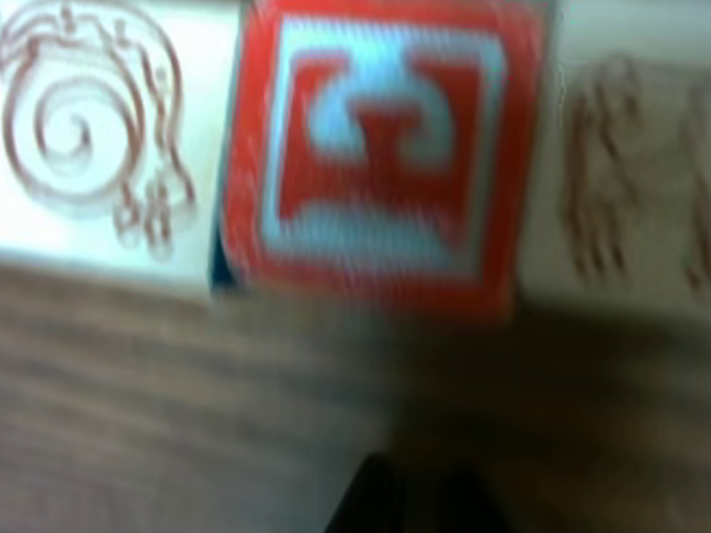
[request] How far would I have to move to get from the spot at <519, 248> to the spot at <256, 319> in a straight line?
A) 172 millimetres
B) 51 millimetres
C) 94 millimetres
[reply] B
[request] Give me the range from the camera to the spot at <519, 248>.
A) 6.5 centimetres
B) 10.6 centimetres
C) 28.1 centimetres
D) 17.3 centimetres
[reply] A
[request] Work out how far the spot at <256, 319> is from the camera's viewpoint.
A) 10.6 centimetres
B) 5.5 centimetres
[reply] A
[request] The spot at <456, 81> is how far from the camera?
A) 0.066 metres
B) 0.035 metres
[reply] A
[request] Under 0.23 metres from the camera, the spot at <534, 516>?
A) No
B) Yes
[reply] B
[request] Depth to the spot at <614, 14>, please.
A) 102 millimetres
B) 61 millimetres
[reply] B
